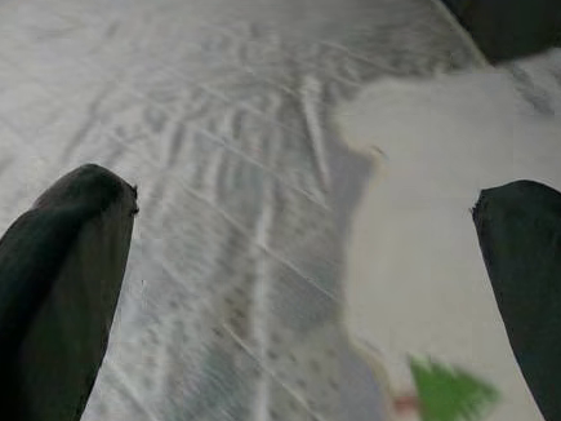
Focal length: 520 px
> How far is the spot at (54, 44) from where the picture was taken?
Around 0.999 m
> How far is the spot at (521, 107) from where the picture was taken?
Around 0.436 m
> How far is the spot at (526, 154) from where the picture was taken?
Around 0.380 m
